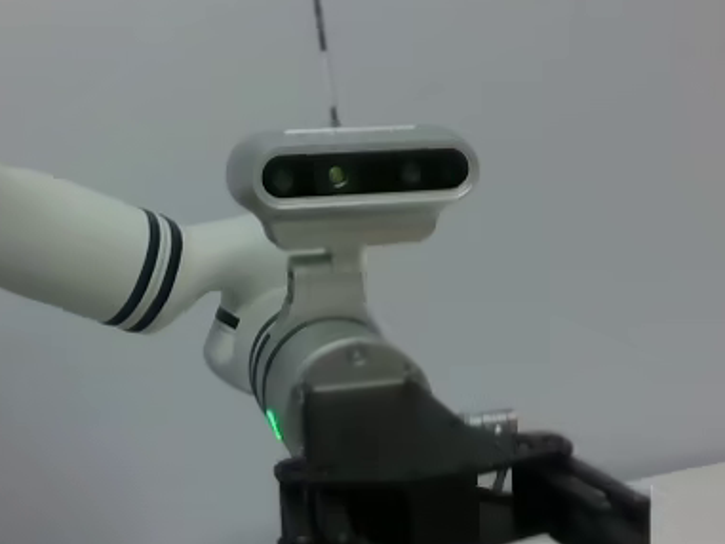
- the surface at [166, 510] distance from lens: 875 mm
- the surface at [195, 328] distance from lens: 870 mm
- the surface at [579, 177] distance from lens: 893 mm
